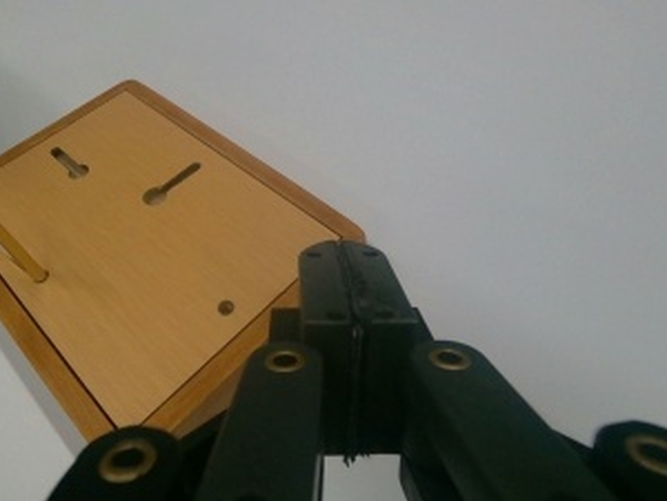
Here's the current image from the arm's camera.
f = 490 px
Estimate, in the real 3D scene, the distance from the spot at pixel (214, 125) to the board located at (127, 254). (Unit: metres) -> 0.106 metres
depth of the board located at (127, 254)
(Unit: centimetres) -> 18.7 centimetres
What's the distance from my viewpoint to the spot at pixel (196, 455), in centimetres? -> 6.0 centimetres
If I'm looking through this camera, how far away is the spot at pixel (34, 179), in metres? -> 0.213 metres
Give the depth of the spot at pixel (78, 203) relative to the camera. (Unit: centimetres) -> 20.4 centimetres
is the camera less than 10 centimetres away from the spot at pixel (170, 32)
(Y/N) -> N
